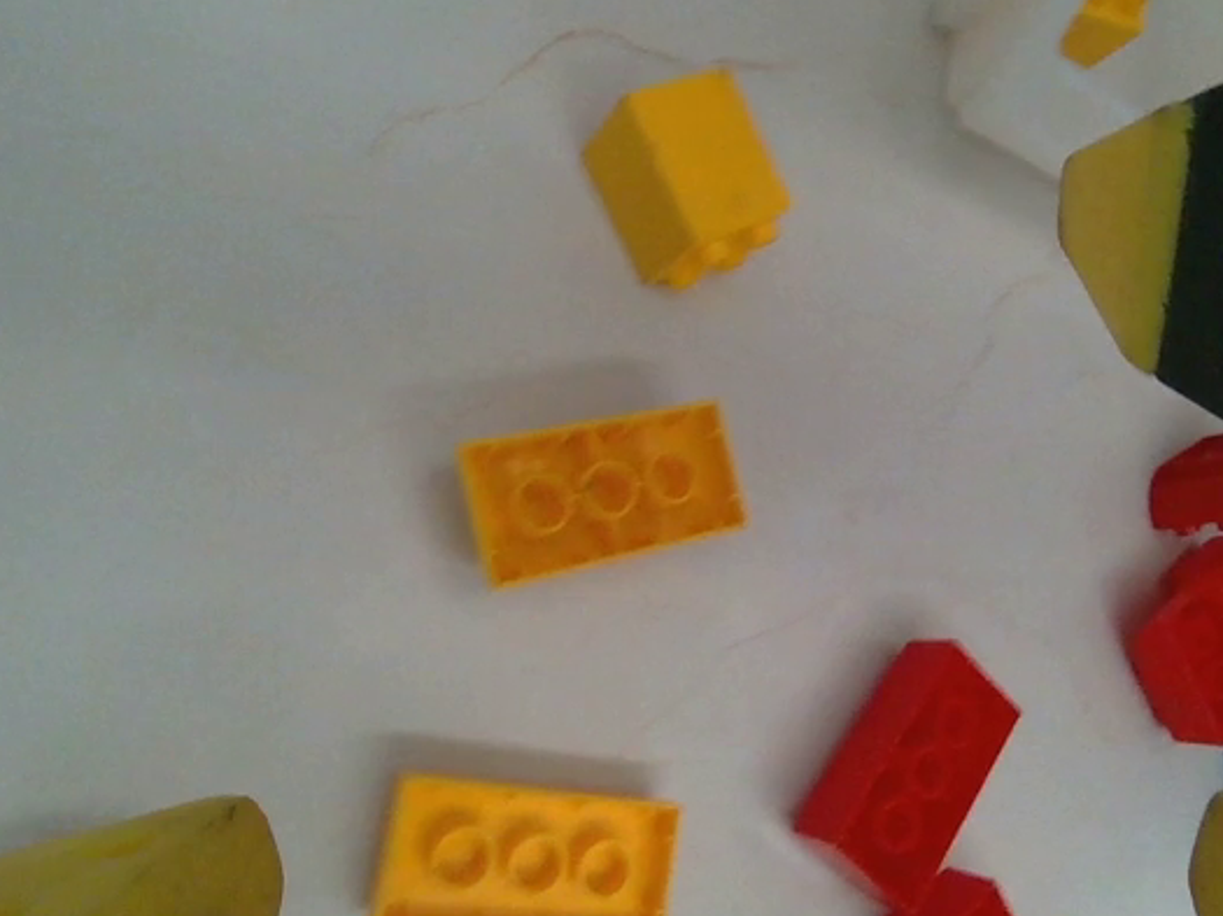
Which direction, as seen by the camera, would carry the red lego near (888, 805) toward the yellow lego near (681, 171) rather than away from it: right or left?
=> Left.
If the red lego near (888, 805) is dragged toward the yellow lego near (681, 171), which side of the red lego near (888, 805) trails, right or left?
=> Right.
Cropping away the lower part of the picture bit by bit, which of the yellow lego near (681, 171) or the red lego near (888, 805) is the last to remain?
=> The yellow lego.
